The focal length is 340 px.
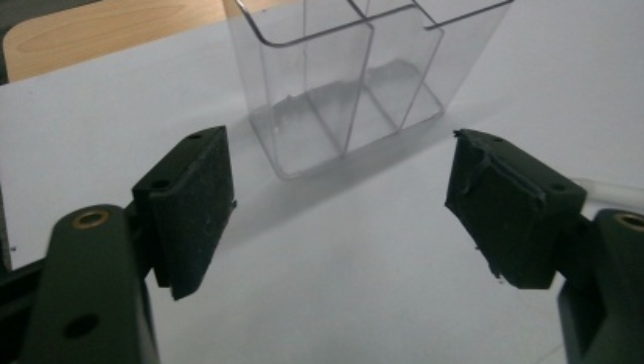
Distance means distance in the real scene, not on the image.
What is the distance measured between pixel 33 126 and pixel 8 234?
72 millimetres

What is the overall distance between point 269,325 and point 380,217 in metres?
0.084

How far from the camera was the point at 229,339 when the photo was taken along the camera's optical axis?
0.163 metres

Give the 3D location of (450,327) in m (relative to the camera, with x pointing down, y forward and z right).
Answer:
(0.074, 0.171, 0.065)

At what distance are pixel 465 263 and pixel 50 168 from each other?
248mm

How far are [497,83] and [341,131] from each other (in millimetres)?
141

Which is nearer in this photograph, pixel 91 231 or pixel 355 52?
pixel 91 231

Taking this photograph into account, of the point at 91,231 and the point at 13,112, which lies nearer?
the point at 91,231

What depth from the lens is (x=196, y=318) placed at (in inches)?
6.56

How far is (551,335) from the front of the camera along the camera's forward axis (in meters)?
0.172

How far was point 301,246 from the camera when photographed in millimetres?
186

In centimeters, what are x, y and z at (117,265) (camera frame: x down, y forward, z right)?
(1.5, 6.1, -3.8)

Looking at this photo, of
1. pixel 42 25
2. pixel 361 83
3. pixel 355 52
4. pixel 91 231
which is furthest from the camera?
pixel 42 25

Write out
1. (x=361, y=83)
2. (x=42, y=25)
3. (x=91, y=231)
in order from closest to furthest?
(x=91, y=231), (x=361, y=83), (x=42, y=25)

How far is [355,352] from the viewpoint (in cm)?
16.3

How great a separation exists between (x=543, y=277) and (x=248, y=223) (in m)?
0.144

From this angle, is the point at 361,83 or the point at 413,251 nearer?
the point at 361,83

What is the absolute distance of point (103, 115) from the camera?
21.9 cm

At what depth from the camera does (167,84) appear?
23.4 centimetres

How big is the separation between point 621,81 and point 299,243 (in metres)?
0.271

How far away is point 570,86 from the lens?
9.87 inches

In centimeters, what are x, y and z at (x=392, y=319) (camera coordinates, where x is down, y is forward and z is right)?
(7.0, 17.1, 3.6)

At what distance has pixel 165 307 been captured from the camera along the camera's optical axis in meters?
0.168
